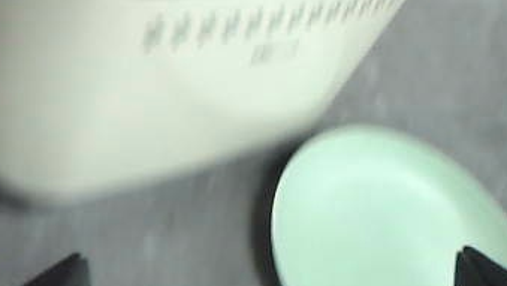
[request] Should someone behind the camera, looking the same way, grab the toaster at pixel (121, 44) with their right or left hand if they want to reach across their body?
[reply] Right
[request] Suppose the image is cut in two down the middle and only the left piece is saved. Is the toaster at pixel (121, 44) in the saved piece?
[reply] Yes
